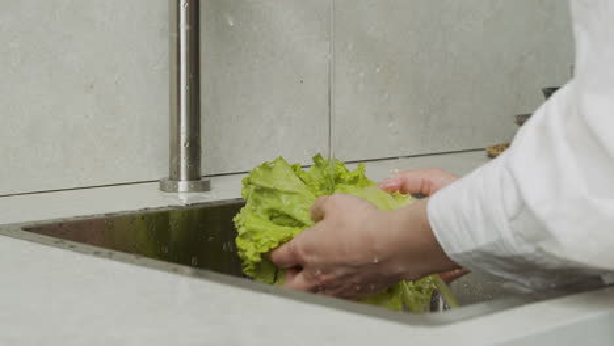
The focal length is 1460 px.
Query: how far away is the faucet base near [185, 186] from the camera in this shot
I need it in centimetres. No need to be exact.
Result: The depth is 161 cm.
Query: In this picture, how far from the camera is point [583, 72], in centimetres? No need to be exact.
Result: Close to 107 cm.
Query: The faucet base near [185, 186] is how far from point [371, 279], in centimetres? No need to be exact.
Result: Around 42 cm, point to point.
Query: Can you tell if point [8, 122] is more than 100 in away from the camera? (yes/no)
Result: no
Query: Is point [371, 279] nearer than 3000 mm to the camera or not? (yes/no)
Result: yes
